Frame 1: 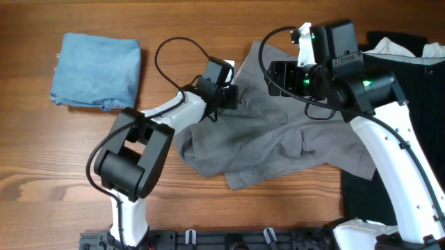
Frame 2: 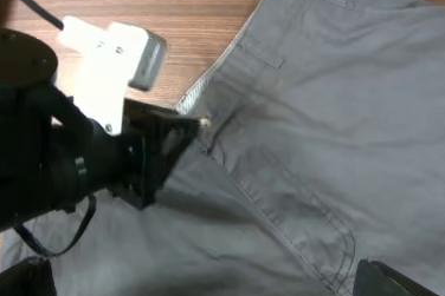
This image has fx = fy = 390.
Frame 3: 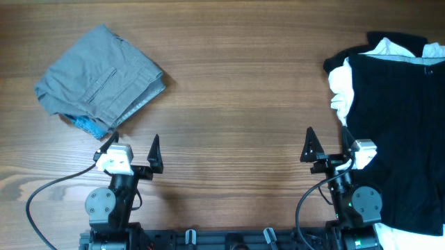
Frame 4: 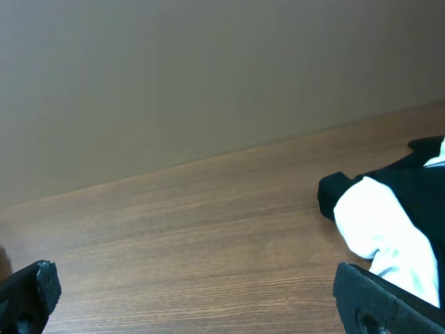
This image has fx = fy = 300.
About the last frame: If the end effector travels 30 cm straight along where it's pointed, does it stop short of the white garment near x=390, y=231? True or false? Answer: False.
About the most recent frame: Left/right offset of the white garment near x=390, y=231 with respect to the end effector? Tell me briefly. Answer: 18.2 cm right to line up with the white garment near x=390, y=231.
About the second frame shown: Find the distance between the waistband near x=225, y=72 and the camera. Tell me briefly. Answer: Looks like 37.8 cm.
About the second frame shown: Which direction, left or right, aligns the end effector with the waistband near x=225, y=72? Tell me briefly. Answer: I'd say right.
